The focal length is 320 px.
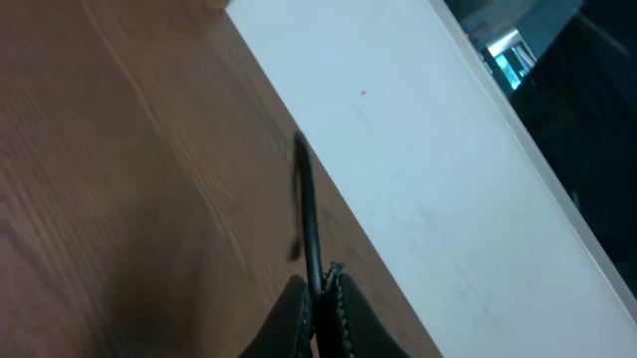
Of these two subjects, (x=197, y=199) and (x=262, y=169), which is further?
(x=262, y=169)

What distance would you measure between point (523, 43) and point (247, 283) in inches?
29.03

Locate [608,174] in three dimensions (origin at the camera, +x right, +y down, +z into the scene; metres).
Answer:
(0.738, -0.013, 0.820)

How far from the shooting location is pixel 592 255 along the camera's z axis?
574mm

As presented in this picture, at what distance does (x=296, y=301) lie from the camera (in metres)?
0.076

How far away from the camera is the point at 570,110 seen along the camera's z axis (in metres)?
0.806

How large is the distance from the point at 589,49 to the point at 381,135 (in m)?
0.576

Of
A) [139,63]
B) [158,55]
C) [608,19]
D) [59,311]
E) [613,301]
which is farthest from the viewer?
[608,19]

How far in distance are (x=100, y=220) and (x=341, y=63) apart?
1.708ft

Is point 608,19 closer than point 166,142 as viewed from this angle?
No

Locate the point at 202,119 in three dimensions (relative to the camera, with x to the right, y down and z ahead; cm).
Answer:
(-19.0, -9.6, 51.6)

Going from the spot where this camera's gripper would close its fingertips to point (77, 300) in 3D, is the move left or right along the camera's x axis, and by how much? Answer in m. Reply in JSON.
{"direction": "left", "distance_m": 0.214}

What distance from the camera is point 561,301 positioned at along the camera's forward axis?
61.2 centimetres

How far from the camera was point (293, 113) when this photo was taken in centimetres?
74.3

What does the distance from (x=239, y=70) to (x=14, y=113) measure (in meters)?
0.416

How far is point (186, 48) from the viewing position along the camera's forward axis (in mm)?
576

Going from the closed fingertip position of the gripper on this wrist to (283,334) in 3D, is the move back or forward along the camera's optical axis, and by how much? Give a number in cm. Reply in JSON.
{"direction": "back", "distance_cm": 3.3}

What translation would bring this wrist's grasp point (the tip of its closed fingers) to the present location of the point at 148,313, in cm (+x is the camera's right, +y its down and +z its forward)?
(-17.1, 10.1, 22.5)

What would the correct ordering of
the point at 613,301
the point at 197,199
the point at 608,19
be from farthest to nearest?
the point at 608,19 > the point at 613,301 > the point at 197,199

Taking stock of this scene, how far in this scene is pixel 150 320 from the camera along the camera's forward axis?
31.8 cm

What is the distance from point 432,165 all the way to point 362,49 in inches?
10.72

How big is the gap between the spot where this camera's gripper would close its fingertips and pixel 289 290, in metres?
0.017

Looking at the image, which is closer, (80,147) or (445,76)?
(80,147)

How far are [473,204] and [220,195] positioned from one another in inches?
18.74

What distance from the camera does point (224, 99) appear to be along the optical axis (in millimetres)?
586

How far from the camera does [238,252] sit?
17.41 inches

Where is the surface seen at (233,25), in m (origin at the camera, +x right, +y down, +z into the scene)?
(-0.205, -0.360, 0.750)
